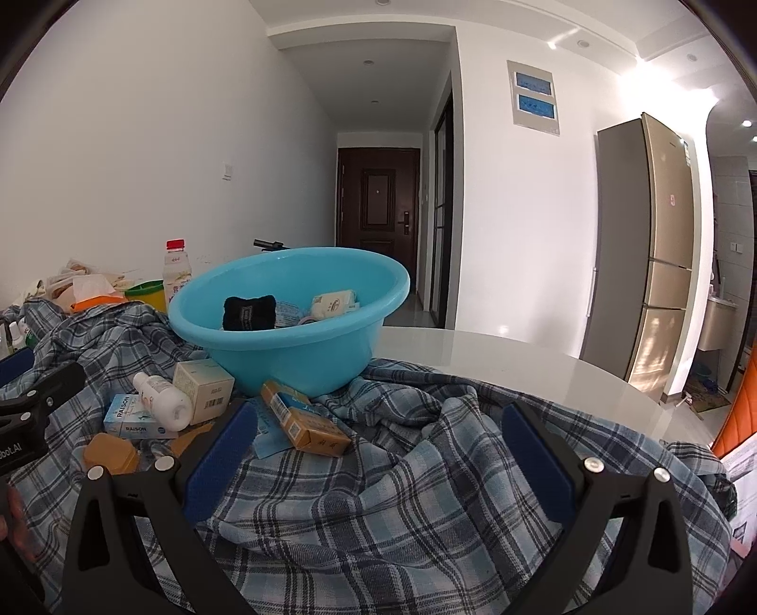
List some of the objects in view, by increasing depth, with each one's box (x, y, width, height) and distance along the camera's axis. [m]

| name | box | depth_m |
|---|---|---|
| tan soap bar | [169, 421, 45, 36] | 0.194 |
| white plastic bottle | [133, 372, 61, 59] | 0.195 |
| orange medicine box | [261, 380, 90, 77] | 0.206 |
| blue packet | [253, 398, 40, 61] | 0.227 |
| light blue plastic basin | [168, 247, 242, 150] | 0.272 |
| blue packet | [275, 301, 31, 27] | 0.426 |
| white plastic bottle | [163, 239, 29, 66] | 0.465 |
| yellow green container | [124, 280, 43, 33] | 0.527 |

